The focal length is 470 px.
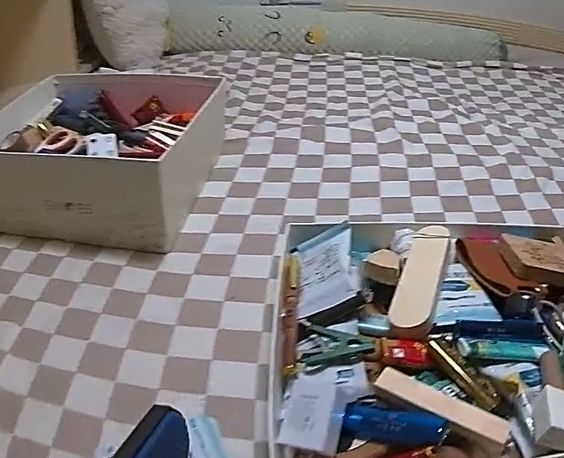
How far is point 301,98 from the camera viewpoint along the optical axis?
862 mm

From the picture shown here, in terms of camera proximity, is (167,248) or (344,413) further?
(167,248)

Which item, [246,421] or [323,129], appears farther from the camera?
[323,129]

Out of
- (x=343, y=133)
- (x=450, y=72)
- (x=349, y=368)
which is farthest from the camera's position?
(x=450, y=72)

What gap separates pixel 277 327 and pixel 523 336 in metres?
0.198

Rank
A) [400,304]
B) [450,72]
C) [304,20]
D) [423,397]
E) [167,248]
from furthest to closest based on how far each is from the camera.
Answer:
1. [304,20]
2. [450,72]
3. [167,248]
4. [400,304]
5. [423,397]

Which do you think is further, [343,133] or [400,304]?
[343,133]

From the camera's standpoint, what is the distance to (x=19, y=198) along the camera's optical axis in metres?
0.497

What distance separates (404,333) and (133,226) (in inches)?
12.24

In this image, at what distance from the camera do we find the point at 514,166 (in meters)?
0.641

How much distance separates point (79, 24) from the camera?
3.137 feet

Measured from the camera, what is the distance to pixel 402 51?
109.5cm

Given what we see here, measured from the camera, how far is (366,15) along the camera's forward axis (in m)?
1.137

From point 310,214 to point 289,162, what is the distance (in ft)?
0.425

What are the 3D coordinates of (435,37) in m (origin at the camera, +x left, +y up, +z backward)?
(-0.372, 0.504, -1.096)

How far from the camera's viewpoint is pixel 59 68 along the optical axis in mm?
952

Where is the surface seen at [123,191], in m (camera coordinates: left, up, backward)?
(0.168, 0.041, -0.472)

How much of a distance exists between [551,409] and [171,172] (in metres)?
0.414

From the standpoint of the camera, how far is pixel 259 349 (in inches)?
15.47

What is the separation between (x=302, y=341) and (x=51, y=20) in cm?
94.3

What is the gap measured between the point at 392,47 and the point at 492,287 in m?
0.899

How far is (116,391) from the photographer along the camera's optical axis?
0.350 meters

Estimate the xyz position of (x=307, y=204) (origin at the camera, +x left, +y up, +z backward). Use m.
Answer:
(-0.032, 0.031, -0.584)
